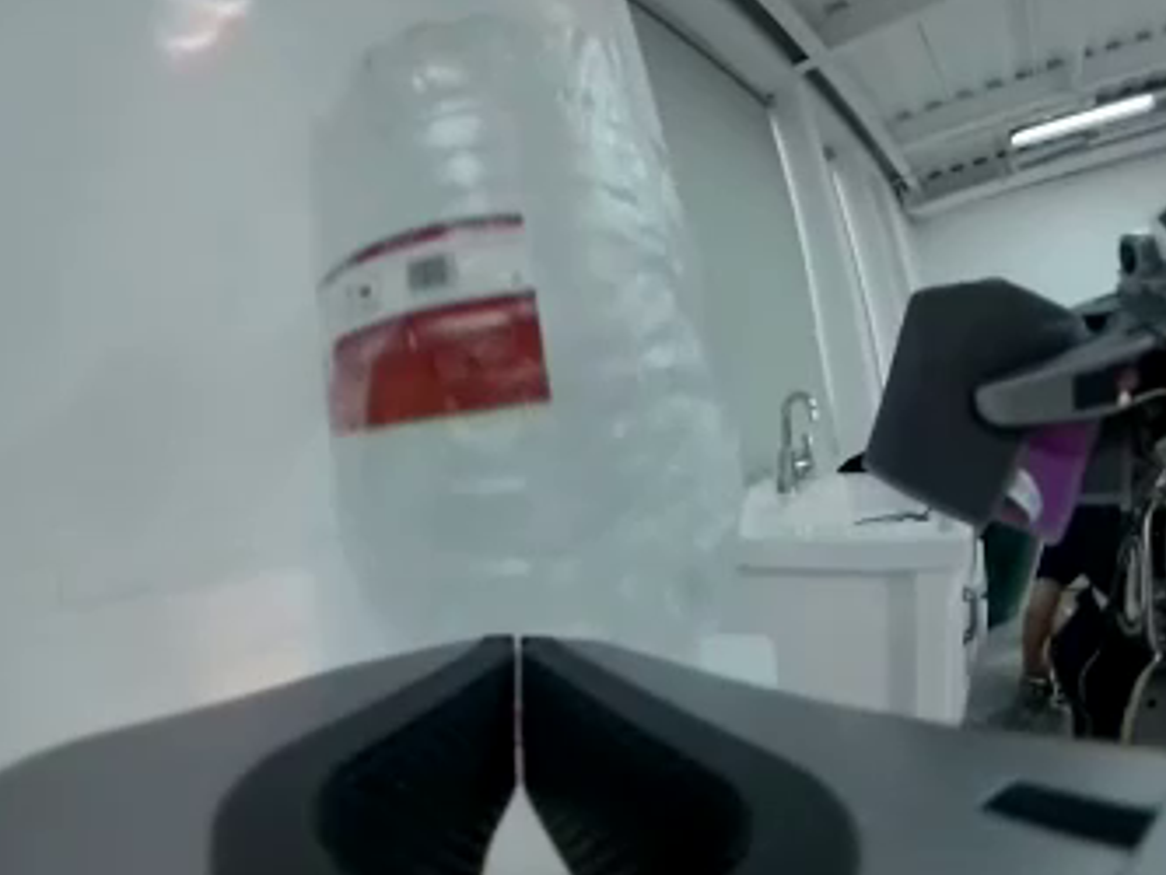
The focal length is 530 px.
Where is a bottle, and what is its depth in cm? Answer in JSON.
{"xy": [537, 467], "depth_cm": 25.1}
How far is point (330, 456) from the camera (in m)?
0.578
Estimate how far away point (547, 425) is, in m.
0.250
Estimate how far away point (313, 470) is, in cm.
56.3
